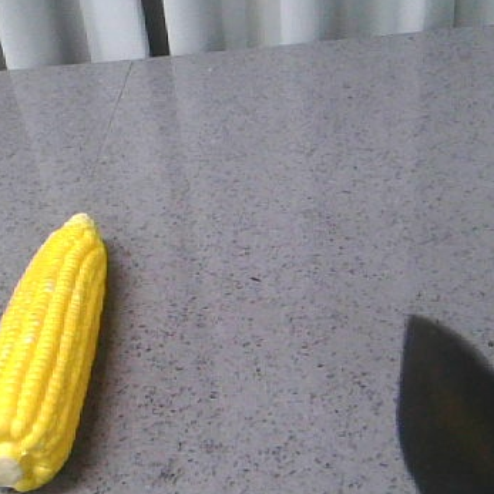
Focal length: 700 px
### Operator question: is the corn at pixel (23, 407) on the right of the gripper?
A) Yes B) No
B

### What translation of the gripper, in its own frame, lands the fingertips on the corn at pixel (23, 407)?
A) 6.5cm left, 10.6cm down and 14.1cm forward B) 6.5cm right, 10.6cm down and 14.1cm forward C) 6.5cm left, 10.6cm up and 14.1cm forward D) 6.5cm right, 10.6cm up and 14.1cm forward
A

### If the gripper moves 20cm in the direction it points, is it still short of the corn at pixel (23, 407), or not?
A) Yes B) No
B

